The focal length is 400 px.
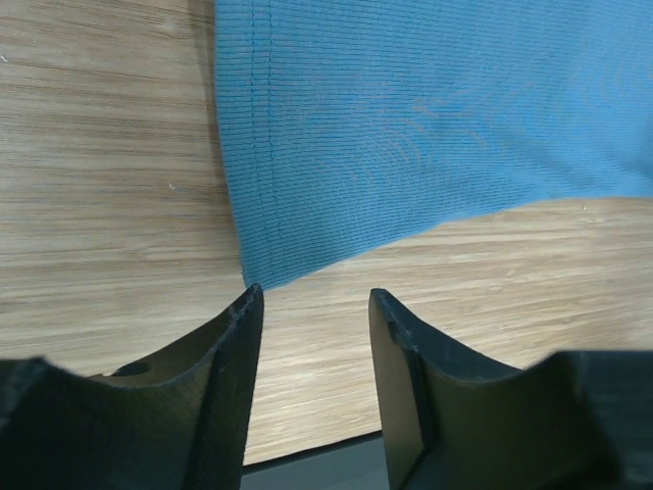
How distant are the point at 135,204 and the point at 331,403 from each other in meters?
0.15

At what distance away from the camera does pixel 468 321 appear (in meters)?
0.23

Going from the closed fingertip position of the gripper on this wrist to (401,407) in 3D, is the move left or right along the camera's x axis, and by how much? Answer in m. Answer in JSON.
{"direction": "right", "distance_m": 0.021}

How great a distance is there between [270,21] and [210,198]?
6.1 centimetres

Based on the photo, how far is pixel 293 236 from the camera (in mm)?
157

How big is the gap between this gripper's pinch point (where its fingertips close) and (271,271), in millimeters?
22

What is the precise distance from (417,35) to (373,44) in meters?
0.02

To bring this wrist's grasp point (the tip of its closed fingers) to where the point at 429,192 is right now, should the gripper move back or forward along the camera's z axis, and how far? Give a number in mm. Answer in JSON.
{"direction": "forward", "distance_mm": 27}

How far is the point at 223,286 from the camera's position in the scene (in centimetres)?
16.1

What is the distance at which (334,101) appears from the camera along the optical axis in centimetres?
14.4

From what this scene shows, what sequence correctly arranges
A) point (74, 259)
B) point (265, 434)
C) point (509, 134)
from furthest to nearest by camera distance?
1. point (265, 434)
2. point (509, 134)
3. point (74, 259)

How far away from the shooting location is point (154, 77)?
0.12 meters

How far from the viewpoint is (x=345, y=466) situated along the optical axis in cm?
24.7

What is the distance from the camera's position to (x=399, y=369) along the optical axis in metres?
0.10

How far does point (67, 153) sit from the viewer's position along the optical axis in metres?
0.12

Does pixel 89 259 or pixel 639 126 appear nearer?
pixel 89 259

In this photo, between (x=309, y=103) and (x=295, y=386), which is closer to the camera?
(x=309, y=103)

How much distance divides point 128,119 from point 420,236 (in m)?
0.13

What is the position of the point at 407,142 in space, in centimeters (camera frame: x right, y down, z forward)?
(3.3, -4.3, 16.5)

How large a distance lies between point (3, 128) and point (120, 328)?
0.08 m

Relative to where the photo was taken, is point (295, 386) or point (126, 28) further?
point (295, 386)

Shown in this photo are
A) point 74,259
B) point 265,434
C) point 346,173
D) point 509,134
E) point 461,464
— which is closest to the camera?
point 461,464

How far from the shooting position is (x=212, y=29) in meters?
0.12

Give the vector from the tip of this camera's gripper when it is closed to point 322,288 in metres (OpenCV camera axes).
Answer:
(0.001, 0.000, 0.031)

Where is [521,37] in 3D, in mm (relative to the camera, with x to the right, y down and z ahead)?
(80, -86, 163)

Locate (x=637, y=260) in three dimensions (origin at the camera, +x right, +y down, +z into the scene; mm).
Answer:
(217, 10, 277)

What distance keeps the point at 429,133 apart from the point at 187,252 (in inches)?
4.26
